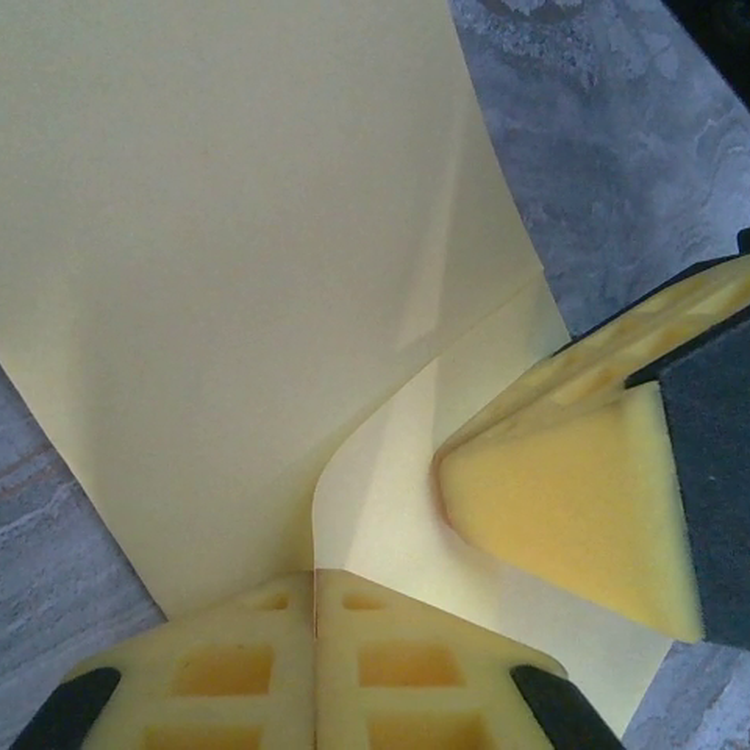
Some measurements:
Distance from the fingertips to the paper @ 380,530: 2 cm.
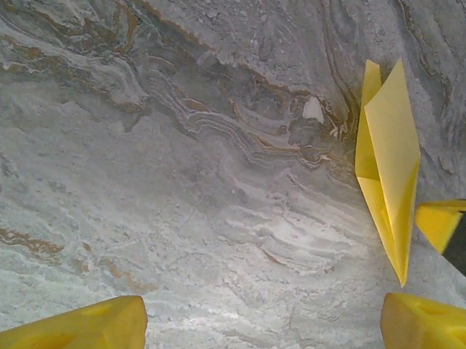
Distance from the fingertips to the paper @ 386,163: 20 cm.
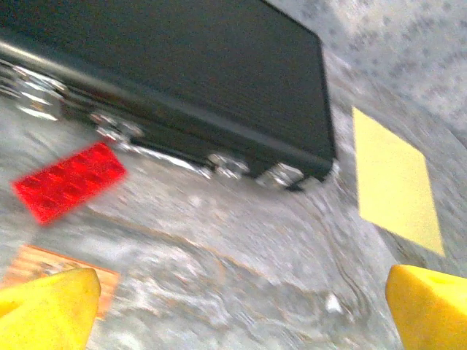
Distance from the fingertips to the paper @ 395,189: 42 cm.
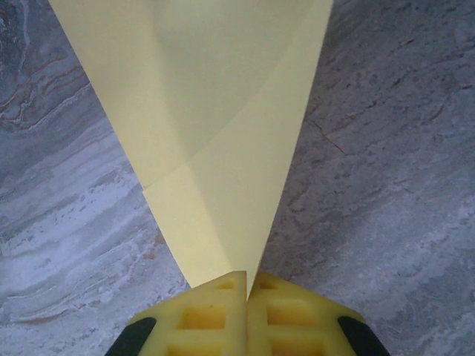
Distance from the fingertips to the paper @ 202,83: 7 cm.
